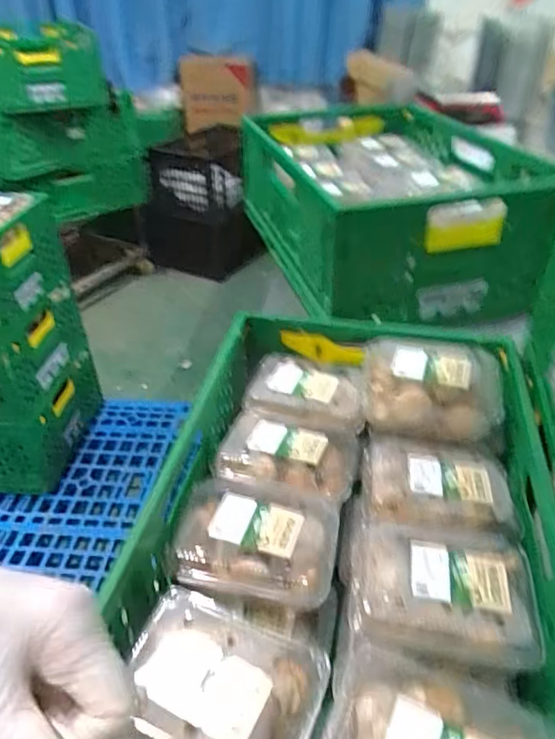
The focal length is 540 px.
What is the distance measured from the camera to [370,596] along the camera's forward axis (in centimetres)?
52.2

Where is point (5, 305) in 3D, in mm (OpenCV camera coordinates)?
(-575, -136, 1138)

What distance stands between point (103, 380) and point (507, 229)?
1.706m

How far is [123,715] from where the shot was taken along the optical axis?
0.654ft

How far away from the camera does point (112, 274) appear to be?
250.0 centimetres

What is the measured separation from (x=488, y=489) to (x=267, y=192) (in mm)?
776

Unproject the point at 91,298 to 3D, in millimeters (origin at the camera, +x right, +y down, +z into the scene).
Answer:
(-845, -324, 2449)

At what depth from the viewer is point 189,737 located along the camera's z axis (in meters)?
0.427

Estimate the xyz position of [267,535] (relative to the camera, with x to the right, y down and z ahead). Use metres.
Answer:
(-0.011, 0.175, 0.567)

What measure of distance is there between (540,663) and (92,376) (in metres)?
1.445

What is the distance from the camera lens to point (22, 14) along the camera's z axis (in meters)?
2.170

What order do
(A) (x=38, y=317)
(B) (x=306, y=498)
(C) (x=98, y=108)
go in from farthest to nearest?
1. (C) (x=98, y=108)
2. (A) (x=38, y=317)
3. (B) (x=306, y=498)

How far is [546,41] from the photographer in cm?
222.0

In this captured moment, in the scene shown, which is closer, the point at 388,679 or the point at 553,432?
the point at 388,679

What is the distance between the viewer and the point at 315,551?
0.573m

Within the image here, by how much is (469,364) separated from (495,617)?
1.045 feet

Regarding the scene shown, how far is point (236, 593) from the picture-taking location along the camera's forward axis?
54.1 centimetres

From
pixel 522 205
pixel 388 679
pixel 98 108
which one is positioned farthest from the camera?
pixel 98 108

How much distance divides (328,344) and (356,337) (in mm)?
44

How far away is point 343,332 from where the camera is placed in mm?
815

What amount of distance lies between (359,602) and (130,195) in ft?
7.218

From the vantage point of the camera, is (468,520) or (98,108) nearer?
(468,520)

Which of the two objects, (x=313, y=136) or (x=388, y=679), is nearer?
(x=388, y=679)
